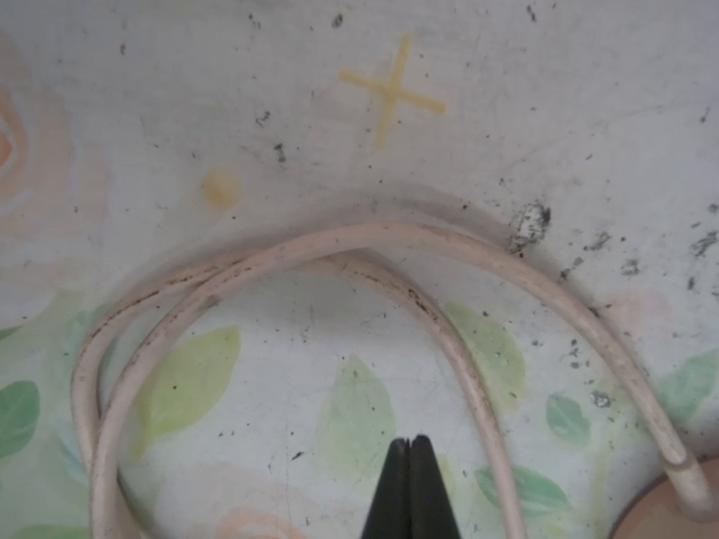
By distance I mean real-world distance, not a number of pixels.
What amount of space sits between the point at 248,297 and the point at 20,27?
0.103 metres

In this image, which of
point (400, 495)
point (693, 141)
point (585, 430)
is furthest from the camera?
point (585, 430)

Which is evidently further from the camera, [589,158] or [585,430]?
[585,430]

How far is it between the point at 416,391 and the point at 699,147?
12.0 centimetres

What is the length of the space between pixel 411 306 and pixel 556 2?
0.098 m

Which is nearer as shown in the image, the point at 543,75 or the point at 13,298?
the point at 543,75

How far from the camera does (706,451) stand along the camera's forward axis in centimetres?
12.4

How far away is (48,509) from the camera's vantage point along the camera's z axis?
172 millimetres

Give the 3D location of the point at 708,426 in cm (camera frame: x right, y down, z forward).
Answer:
(12.6, 5.3, 12.2)

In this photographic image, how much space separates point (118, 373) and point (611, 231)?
0.179 meters

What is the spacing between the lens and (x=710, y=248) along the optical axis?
0.108 metres

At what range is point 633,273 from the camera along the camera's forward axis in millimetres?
114

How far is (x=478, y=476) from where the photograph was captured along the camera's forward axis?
14.1 cm

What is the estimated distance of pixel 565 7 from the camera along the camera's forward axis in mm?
100

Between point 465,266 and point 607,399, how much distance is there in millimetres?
69

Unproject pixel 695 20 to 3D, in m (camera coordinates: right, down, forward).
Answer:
(0.099, -0.069, 0.094)

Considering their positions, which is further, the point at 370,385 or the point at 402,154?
the point at 370,385

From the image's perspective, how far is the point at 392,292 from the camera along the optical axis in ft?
0.422

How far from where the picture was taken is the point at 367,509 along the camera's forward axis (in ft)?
0.496

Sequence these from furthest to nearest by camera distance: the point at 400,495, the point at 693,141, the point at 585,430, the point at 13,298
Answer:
the point at 13,298
the point at 585,430
the point at 693,141
the point at 400,495

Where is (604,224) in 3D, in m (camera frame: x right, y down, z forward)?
(0.080, -0.014, 0.112)

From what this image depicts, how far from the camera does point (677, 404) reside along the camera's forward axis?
0.399ft

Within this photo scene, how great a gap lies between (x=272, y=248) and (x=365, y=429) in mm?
71
